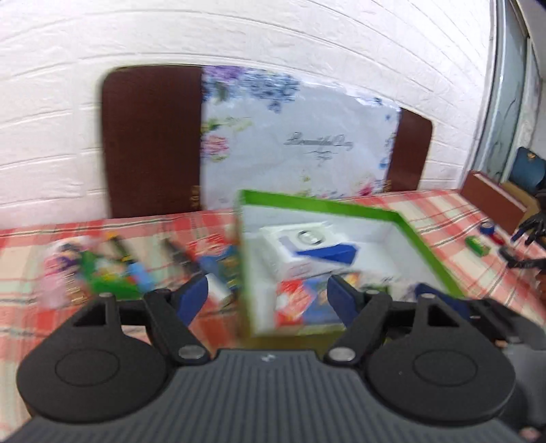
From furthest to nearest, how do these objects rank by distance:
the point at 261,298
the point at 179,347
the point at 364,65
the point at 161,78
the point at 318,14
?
the point at 364,65 > the point at 318,14 > the point at 161,78 > the point at 261,298 > the point at 179,347

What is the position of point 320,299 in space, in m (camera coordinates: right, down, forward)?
(0.055, 0.081, 0.247)

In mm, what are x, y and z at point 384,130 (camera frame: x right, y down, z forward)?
(285, -217, 545)

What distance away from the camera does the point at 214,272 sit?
29.3cm

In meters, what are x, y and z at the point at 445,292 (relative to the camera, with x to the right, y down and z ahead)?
(0.237, 0.096, 0.268)

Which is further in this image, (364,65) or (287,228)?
(364,65)

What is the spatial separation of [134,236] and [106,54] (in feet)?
0.953

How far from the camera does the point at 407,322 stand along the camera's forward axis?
83 mm

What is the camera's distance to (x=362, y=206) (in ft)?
1.245

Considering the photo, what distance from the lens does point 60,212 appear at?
0.350m

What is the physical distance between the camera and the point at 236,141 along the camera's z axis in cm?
41.3

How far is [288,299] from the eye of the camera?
0.257m

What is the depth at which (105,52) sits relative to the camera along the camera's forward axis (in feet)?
0.871

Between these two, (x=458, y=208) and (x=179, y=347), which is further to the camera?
(x=458, y=208)

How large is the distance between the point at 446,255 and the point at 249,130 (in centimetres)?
45.6

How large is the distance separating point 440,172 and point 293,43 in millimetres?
759

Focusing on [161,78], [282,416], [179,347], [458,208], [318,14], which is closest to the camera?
[282,416]

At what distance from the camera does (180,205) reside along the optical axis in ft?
1.422

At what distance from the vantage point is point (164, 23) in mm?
281

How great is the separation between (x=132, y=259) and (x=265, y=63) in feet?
1.232

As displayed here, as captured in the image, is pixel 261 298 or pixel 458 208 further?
pixel 458 208

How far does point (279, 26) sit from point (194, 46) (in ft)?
0.513

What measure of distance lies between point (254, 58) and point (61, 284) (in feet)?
1.427
